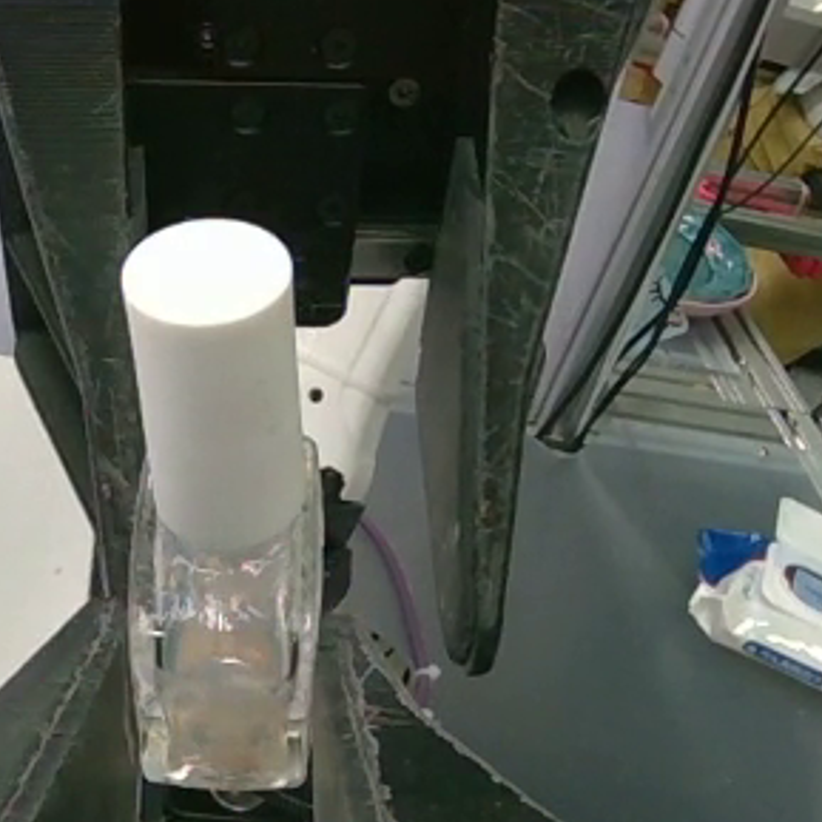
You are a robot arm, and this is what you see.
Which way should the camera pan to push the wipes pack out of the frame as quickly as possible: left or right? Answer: Left.
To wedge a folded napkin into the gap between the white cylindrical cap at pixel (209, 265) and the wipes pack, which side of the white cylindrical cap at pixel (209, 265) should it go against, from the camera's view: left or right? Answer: Right.
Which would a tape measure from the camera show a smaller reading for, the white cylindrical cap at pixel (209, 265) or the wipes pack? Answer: The white cylindrical cap.
